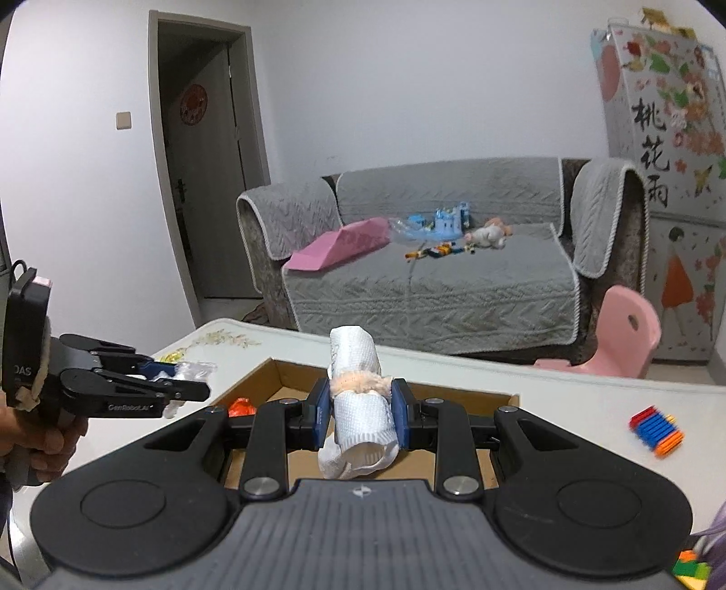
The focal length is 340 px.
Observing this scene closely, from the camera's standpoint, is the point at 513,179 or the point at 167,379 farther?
the point at 513,179

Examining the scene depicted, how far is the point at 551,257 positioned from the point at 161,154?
5.913ft

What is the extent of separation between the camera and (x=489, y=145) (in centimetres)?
141.2

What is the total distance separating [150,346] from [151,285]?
30.1cm

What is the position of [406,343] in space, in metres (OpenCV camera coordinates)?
(0.165, 0.128, 1.230)

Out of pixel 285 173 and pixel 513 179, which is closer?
pixel 513 179

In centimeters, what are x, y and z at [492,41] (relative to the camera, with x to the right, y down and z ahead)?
(64.1, -130.9, 116.8)

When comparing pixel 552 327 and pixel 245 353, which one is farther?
pixel 552 327

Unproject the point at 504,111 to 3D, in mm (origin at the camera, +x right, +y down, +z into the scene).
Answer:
(685, -943, 1309)

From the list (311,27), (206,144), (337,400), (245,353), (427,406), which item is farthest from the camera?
(206,144)

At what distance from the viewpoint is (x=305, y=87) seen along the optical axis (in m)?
1.72

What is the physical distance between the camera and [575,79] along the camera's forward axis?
41.79 inches

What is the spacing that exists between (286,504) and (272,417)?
0.04m

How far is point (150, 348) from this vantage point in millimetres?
1444

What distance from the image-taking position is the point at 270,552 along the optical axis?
0.129ft

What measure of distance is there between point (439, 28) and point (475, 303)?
56.38 inches

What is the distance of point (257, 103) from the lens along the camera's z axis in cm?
185.8

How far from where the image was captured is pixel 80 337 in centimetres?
23.7

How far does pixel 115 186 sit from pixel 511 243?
1.74m

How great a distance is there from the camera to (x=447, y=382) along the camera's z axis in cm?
42.5

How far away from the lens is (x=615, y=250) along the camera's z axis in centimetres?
76.0

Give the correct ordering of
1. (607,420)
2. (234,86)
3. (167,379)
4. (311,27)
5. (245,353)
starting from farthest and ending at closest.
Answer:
(234,86) → (311,27) → (245,353) → (607,420) → (167,379)

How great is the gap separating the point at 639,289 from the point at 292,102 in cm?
204.9
